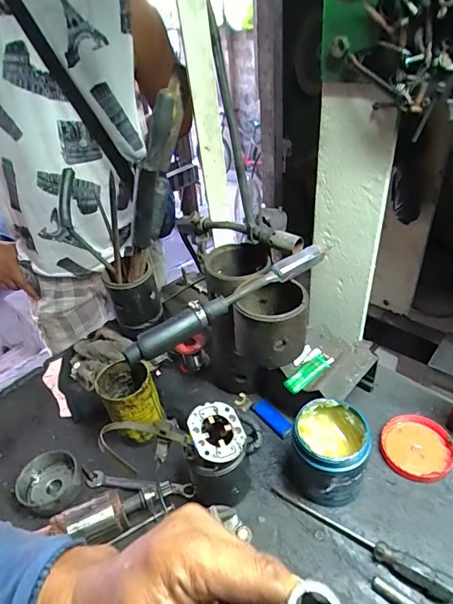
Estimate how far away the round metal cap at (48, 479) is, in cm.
56.4
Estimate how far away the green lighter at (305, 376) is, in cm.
58.2
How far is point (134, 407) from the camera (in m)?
0.569
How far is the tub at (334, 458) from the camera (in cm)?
51.6
